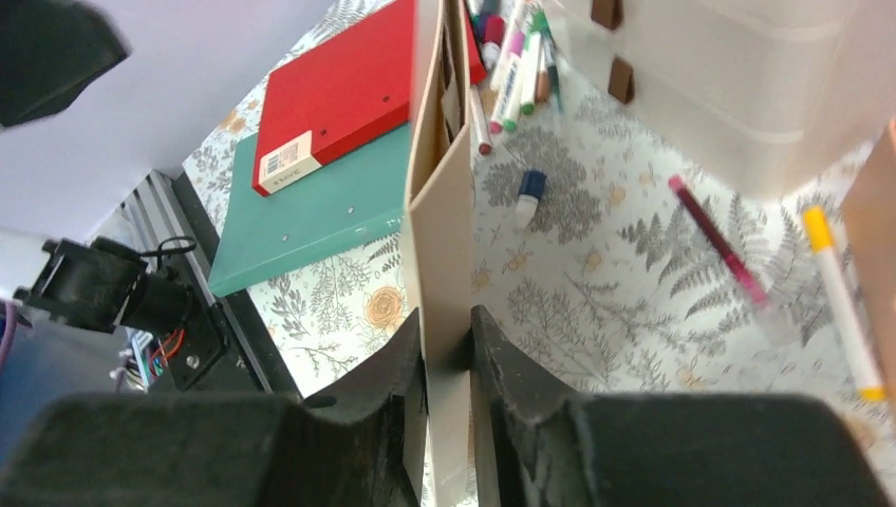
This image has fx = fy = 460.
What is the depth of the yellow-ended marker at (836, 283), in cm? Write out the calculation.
Actual size ≈ 12.1 cm
Edge pixels: (812, 207), (874, 400)
Size in pixels = sqrt((874 - 812)^2 + (400 - 207)^2) = 203 px
Depth = focal length * actual size / size in pixels = 460 * 12.1 / 203 = 27.4 cm
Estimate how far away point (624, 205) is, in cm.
36.6
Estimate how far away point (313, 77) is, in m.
0.594
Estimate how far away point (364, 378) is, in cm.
8.6
